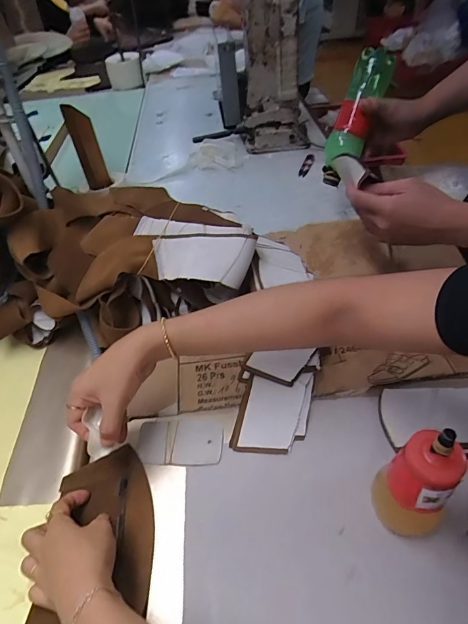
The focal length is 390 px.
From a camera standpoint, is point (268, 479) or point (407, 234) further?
point (407, 234)

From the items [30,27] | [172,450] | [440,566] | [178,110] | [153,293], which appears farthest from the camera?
[178,110]

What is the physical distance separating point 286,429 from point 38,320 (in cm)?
38.3

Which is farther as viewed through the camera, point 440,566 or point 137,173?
point 137,173

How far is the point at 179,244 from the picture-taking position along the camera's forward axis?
53.6 cm

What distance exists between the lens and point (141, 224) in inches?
21.42

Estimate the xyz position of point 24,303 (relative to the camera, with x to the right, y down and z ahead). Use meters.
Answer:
(-0.302, -0.012, 0.557)

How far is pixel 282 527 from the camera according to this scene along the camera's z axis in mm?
401

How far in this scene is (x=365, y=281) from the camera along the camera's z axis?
0.367 metres

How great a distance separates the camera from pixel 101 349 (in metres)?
0.554

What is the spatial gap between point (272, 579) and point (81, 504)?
0.214 meters

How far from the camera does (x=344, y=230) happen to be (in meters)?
0.686

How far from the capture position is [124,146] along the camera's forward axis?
1.366 metres

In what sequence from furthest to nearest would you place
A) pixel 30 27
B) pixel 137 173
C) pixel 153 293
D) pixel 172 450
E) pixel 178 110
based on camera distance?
1. pixel 178 110
2. pixel 137 173
3. pixel 30 27
4. pixel 153 293
5. pixel 172 450

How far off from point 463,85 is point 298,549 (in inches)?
28.13

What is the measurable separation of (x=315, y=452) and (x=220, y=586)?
16.7 cm

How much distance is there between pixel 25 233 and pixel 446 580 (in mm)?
611

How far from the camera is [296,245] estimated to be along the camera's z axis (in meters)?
0.667

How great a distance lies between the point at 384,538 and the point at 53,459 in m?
0.374

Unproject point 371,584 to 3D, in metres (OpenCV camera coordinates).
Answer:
(0.128, 0.254, 0.359)

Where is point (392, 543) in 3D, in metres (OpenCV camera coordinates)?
(0.155, 0.227, 0.378)

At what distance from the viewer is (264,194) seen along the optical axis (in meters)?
0.813

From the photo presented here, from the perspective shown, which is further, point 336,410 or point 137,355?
point 336,410
